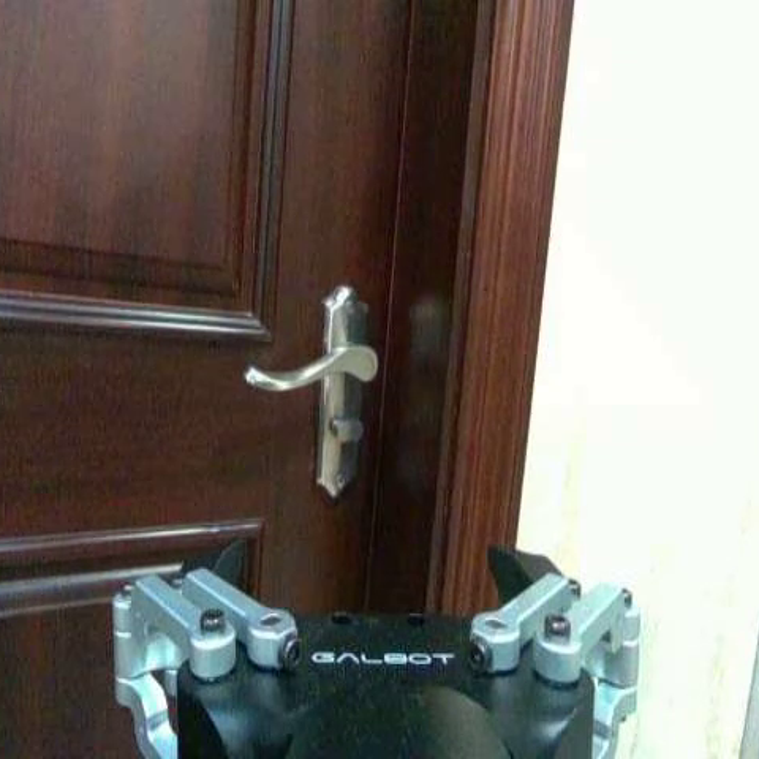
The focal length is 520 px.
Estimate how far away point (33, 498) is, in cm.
40.1
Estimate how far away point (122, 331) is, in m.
0.41
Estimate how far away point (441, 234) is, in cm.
44.2
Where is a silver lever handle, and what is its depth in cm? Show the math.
Position in the image: (353, 359)
Edge pixels: (245, 376), (377, 361)
Span in the image = √((377 - 245)² + (376 - 361)²) = 133 px
Real span ≈ 11.7 cm
Depth = focal length × real span / span in the image = 520 × 11.7 / 133 = 45.7 cm
